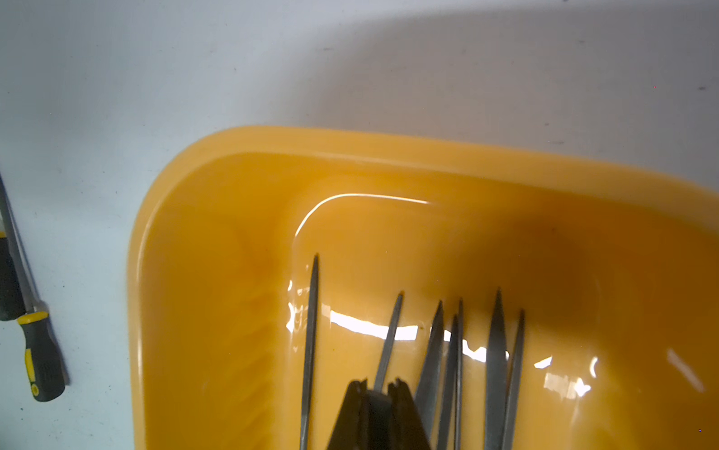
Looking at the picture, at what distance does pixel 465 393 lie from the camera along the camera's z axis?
0.423 ft

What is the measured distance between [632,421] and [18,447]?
17.79 inches

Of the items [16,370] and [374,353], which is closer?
[374,353]

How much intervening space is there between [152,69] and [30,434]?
317 millimetres

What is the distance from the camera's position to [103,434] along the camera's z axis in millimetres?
234

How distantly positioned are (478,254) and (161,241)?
0.11 m

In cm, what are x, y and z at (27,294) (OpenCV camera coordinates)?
(-24.3, 4.7, 23.2)

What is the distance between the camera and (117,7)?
16.4cm

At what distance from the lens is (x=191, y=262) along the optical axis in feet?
0.34

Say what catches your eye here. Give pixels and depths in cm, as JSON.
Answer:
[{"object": "file", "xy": [388, 340], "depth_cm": 13.7}]

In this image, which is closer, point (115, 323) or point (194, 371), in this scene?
point (194, 371)

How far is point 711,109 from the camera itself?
0.09 metres

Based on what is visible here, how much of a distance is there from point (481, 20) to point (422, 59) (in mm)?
23

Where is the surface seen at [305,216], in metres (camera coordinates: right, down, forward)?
(-0.024, -0.004, 0.141)

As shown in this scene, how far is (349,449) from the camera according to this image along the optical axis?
2.65 inches

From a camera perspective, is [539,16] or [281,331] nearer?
[539,16]

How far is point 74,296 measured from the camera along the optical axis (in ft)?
0.71

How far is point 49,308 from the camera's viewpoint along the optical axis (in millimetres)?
230
